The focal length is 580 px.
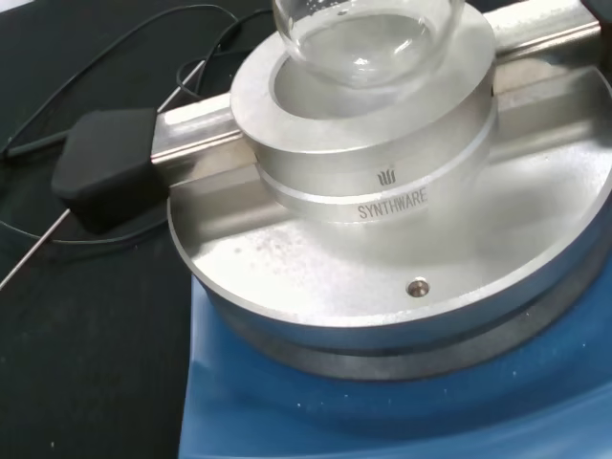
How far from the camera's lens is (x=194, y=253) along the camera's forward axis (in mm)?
173

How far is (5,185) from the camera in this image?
397 mm

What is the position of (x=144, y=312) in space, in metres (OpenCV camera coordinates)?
(-0.080, 0.040, 0.287)

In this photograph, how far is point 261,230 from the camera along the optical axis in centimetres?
17.2

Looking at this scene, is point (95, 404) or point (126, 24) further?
point (126, 24)

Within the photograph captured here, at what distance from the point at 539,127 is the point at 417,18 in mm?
47

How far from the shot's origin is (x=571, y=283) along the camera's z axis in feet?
0.525

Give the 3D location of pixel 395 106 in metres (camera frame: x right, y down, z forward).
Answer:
(0.022, -0.032, 0.152)

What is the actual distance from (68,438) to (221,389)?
0.111 metres

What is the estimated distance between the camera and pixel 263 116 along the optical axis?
6.42 inches

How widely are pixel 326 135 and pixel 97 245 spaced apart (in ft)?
0.722

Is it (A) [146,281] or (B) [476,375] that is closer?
(B) [476,375]

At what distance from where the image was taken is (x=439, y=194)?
0.160 metres

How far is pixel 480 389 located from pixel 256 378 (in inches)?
2.59

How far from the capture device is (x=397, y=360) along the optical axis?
0.521ft

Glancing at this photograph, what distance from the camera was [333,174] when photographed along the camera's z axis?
15.3 centimetres

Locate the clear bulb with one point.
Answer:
(362, 38)

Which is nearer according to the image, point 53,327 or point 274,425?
point 274,425
